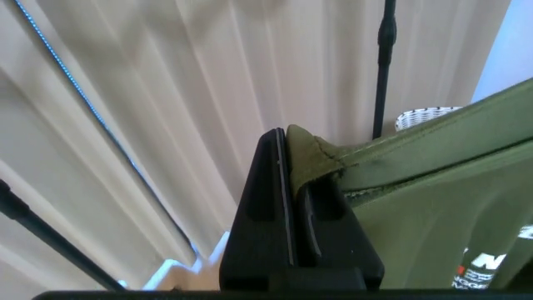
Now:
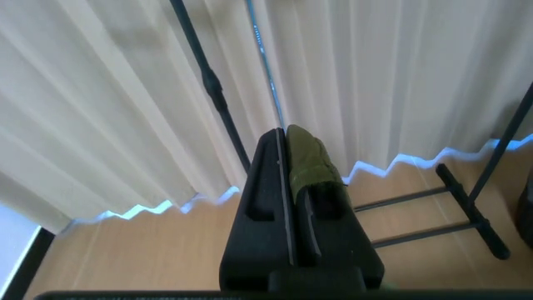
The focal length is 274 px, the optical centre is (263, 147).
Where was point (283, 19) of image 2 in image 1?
[119, 82]
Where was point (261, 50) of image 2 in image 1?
[97, 119]
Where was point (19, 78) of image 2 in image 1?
out of view
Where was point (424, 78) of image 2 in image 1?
[293, 123]
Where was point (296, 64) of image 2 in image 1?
[153, 128]
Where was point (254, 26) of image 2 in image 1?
[78, 93]
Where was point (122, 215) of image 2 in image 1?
out of view
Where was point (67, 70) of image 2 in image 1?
out of view
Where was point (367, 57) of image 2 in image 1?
[230, 110]
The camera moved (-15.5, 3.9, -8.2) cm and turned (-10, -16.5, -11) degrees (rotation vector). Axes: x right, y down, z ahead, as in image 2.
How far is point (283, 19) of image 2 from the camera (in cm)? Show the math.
In image 1: (119, 82)
Lens distortion: small
Corrected for the turn = (119, 82) rotated by (10, 16.5, 11) degrees = (221, 19)
Disparity in x = 221 - 283 = -62 px
Pixels from centre = 221 - 263 = -42 px
Depth = (focal length × move right - pixels from centre × move ahead) / disparity = (274 × (-15.5) - (-42) × (-8.2)) / (-62) = (-4247 - 344.4) / (-62) = -4591.4 / (-62) = 74.1 cm
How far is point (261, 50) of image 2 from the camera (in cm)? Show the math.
In image 1: (97, 119)
Lens distortion: small
Corrected for the turn = (97, 119) rotated by (10, 16.5, 11) degrees = (198, 53)
Disparity in x = 198 - 261 = -63 px
Pixels from centre = 198 - 263 = -65 px
Depth = (focal length × move right - pixels from centre × move ahead) / disparity = (274 × (-15.5) - (-65) × (-8.2)) / (-63) = (-4247 - 533) / (-63) = -4780 / (-63) = 75.9 cm
